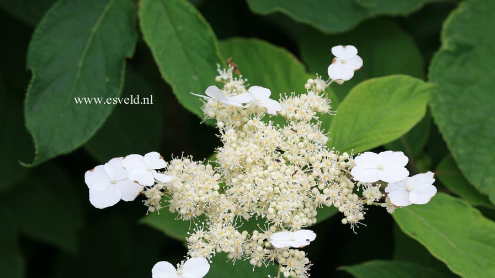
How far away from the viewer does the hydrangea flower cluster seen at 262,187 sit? 35.9 cm
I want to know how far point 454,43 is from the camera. 45.2 cm
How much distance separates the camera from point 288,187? 36.1 cm
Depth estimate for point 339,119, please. 41.2 cm
